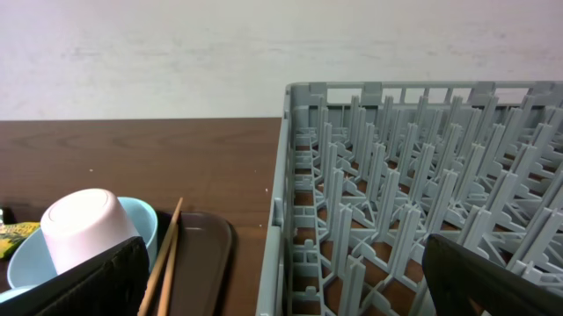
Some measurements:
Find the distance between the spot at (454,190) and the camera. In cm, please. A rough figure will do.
35 centimetres
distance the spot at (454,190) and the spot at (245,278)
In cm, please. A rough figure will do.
27 centimetres
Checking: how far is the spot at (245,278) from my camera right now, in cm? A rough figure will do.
28 centimetres
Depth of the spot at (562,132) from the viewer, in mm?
425 millimetres
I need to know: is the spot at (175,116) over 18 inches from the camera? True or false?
True
